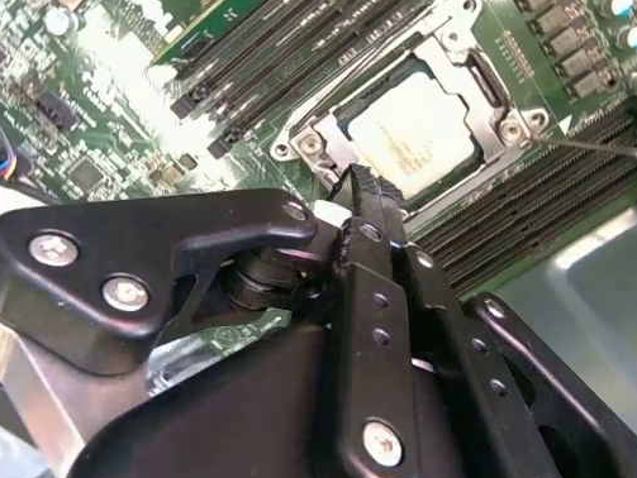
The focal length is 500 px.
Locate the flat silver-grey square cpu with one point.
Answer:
(414,135)

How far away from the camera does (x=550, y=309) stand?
0.712 feet

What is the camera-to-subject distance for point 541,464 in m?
0.071

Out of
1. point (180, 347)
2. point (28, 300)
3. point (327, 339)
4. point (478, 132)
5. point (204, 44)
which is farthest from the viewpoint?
point (180, 347)

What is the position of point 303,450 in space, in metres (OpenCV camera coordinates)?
(-0.002, 0.027, 0.065)

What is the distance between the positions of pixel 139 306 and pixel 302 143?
0.487ft

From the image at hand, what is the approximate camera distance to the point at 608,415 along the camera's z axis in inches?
3.80

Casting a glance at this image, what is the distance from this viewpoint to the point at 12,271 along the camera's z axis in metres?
0.064

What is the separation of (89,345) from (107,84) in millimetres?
168

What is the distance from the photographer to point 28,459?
18.2 cm

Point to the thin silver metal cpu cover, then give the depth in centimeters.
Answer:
(465,29), 19.0 centimeters

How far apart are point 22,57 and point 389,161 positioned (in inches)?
6.03

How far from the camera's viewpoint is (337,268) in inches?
4.15

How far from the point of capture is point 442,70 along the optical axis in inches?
7.62

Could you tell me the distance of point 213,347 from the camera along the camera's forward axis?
0.262 meters

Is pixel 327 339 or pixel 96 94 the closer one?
pixel 327 339

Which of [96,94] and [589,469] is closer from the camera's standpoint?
[589,469]

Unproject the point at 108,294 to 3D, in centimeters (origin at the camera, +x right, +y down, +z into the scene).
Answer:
(-2.8, 0.7, 6.8)
